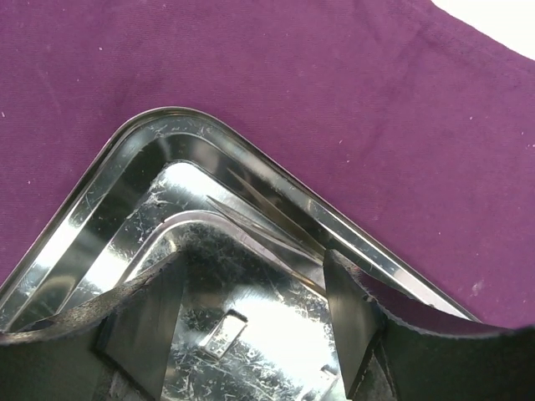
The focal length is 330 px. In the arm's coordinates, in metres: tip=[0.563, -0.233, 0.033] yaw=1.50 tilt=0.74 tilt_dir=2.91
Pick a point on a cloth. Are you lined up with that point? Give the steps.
Cloth: pixel (389, 104)
Where the gripper would land if it went straight down: (252, 251)
Offset right in the image ~ 0.068 m
Offset up in the image ~ 0.072 m
Image right, in the arm's axes = (cos(yaw), sin(yaw)) = (cos(1.50), sin(1.50)) = (0.071, 0.997)
Image up, in the arm's axes = (-sin(yaw), cos(yaw)) = (-0.997, 0.071)
Move = offset right * image right + offset up * image up = 0.068 * (0.071, 0.997) + 0.072 * (-0.997, 0.071) = (-0.067, 0.073) m
New position = tip + move = (0.563, -0.233) + (-0.067, 0.073) = (0.496, -0.160) m
Distance to move = sqrt((-0.067)**2 + 0.073**2) = 0.099 m
Lined up (within 0.02 m)? 0.099 >= 0.02, so no
